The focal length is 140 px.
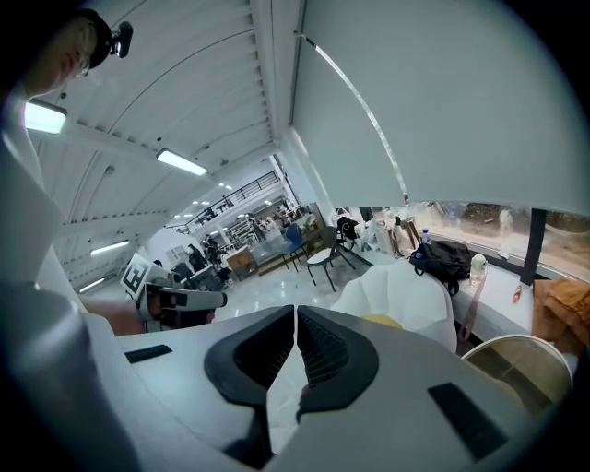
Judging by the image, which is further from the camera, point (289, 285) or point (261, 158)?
point (261, 158)

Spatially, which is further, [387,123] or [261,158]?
[261,158]

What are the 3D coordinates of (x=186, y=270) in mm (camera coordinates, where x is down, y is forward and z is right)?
(984, 3681, -3435)

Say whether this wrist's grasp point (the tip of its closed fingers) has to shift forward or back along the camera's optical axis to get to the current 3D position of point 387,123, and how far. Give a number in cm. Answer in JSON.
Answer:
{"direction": "forward", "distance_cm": 54.7}

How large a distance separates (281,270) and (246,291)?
2.949 ft

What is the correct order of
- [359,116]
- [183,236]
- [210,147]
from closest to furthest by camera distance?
1. [359,116]
2. [210,147]
3. [183,236]

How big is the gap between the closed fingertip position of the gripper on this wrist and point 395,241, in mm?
1154

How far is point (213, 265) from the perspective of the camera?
3.725m

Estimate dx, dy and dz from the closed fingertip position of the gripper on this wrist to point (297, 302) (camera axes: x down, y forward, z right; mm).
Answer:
(796, 1658, 29)

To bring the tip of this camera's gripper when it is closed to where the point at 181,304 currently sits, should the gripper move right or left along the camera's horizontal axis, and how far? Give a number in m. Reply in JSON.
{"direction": "left", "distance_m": 0.158}

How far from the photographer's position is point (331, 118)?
1155 mm

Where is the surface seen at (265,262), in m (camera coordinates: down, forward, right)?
(0.619, 3.673, -0.825)

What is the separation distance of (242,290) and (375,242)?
2860 millimetres

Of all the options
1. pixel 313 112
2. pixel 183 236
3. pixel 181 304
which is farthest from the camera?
pixel 183 236

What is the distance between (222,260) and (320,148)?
12.156 ft

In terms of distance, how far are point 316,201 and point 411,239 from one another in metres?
2.033

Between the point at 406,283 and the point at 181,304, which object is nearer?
the point at 181,304

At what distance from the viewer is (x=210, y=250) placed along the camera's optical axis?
12.719 ft

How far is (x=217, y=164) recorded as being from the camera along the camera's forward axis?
2774 millimetres

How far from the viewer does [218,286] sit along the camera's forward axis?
3654mm

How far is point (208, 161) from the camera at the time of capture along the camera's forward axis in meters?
2.488

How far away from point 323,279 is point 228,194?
12.517 feet

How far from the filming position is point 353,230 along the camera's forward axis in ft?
5.569

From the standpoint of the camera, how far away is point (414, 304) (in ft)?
1.744

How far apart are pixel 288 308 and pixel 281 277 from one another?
2692 millimetres

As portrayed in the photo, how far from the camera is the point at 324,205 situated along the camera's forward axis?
2.649m

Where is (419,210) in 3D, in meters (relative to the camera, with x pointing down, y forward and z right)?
(-0.266, 1.023, 1.150)
